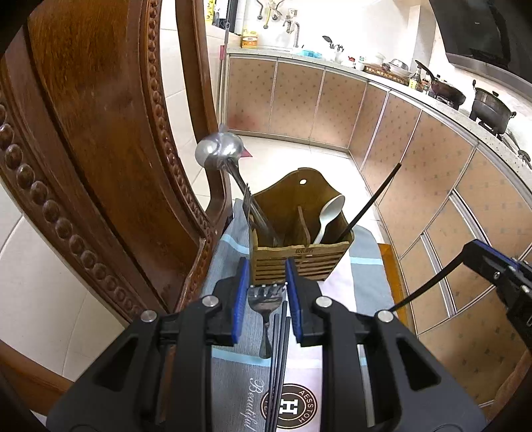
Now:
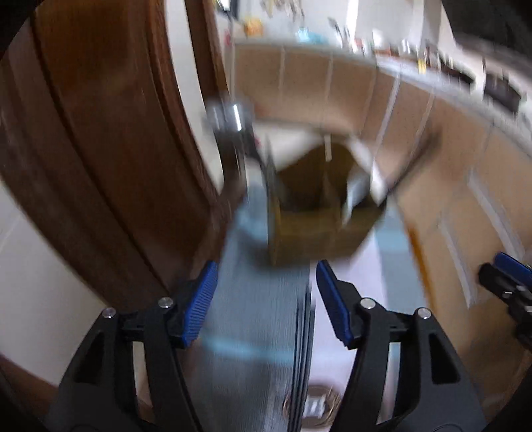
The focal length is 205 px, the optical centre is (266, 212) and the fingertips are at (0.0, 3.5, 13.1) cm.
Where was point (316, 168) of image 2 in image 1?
[291, 191]
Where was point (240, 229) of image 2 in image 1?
[226, 246]
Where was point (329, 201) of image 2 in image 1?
[303, 222]
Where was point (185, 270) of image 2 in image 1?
[177, 283]
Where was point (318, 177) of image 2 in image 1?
[293, 199]
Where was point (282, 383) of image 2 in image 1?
[260, 383]
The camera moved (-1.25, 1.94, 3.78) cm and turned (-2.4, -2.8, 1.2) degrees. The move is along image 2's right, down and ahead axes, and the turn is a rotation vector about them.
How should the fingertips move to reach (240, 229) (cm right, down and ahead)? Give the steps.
Same point in image 1: (226, 246)
Lens distortion: small
Without the rotation = (226, 246) rotated by (2.4, 2.8, -1.2) degrees = (237, 238)
Shift in y = 238 - 229 = 9 px, too small to triangulate
Depth by eye ≈ 35.5 cm
Right of the camera = (x - centre x) * depth / focal length = (240 - 266) * 35.5 / 205 = -4.5 cm
Down from the camera = (y - centre y) * depth / focal length = (229 - 212) * 35.5 / 205 = 2.9 cm
Offset = (right, down, depth) - fingertips = (-4.5, 2.9, 35.5) - (0.0, 3.5, 13.1) = (-4.5, -0.6, 22.4) cm
Would closing now pinch that exact spot? no
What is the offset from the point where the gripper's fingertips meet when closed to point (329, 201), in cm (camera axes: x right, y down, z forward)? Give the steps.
Same point in image 1: (303, 222)
Lens distortion: too large to triangulate
Depth by eye ≈ 23.1 cm
Right of the camera ≈ 7.4 cm
Down from the camera ≈ -1.3 cm
Offset = (right, down, depth) - fingertips = (7.4, -1.3, 23.1) - (0.0, 3.5, 13.1) = (7.4, -4.8, 10.0) cm
Would closing now pinch that exact spot? no
